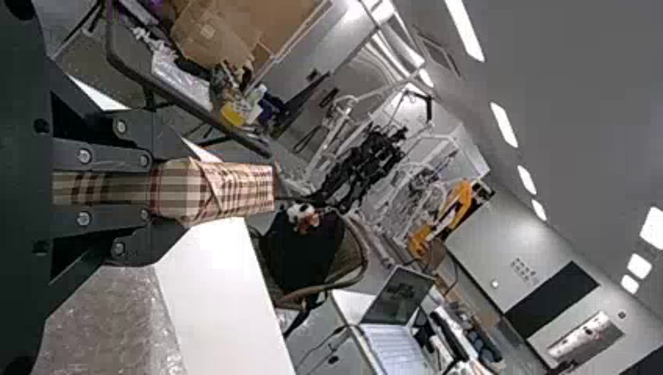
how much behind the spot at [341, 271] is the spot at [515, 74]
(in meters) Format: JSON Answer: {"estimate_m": 2.34}
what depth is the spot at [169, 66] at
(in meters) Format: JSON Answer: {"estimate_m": 1.37}
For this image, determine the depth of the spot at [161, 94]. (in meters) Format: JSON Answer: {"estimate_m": 1.23}
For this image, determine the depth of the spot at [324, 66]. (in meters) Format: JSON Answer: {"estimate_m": 5.66}
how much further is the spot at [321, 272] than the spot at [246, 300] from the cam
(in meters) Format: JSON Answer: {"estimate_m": 0.85}
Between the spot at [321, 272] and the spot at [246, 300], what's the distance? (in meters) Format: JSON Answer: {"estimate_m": 0.87}
